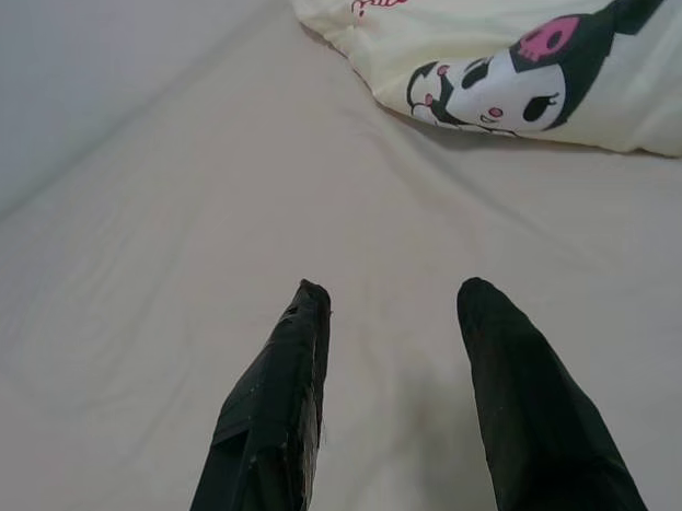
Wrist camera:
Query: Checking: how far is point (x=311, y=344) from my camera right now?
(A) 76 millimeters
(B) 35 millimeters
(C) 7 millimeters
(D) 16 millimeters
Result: (A) 76 millimeters
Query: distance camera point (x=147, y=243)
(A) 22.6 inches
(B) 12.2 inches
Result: (A) 22.6 inches
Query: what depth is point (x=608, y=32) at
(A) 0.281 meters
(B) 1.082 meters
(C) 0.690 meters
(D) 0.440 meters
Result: (A) 0.281 meters
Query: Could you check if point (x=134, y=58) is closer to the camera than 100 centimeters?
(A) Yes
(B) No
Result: (A) Yes
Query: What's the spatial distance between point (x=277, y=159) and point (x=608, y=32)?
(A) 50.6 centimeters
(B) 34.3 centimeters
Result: (B) 34.3 centimeters
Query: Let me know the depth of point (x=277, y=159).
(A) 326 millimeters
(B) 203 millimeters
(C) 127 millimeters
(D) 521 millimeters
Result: (D) 521 millimeters
